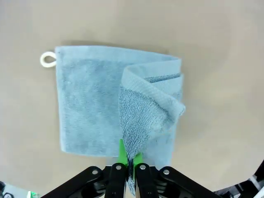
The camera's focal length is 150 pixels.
Operator: What is the depth value of the pale blue-grey towel @ 87,107 in cm? Answer in JSON.
Robot: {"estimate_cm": 21.6}
Operator: How far are the tan table @ 124,21 and the pale blue-grey towel @ 87,107 from each other in cm? Answer in JSON.
Robot: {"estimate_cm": 13.4}
Operator: Estimate the distance from the camera to the tan table @ 124,21. Report lengths in cm. Answer in JSON.
Robot: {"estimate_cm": 17.7}
Operator: How far into the scene is the surface at 174,147, counting from the camera in cm? Answer in JSON.
Robot: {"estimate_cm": 27.6}
Operator: Please estimate how far the surface at 107,46 lies from the surface at 174,147. Report lengths in cm. Answer in JSON.
Robot: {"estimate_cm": 21.9}
Operator: Are the camera and the surface at 216,8 separated by more than 8 centimeters? Answer in JSON.
Robot: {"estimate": true}
Operator: What's the distance from my viewpoint to the surface at 83,81 in cm? Answer in JSON.
Robot: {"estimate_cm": 20.0}
Operator: Which is closest to the camera between the surface at 107,46 and the surface at 126,154? Answer in JSON.
Robot: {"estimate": "surface at 126,154"}
